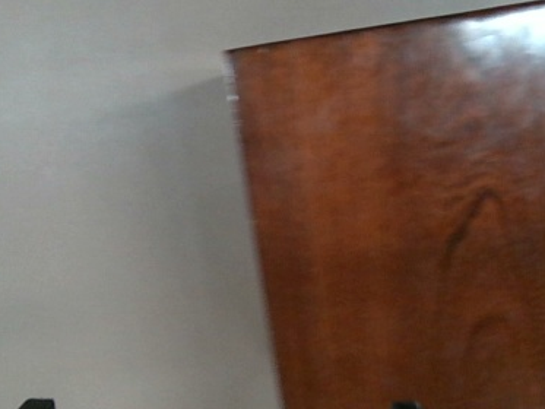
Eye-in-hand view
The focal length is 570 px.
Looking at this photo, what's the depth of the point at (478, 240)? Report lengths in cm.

I'd estimate 38.1 cm.

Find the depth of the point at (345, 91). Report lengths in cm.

About 36.6 cm.

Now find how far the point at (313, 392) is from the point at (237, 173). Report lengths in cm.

That's roughly 25.8 cm.

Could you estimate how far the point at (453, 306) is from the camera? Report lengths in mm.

Roughly 389 mm.

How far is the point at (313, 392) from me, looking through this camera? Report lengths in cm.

Looks like 40.1 cm.

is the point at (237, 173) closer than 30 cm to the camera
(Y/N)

N

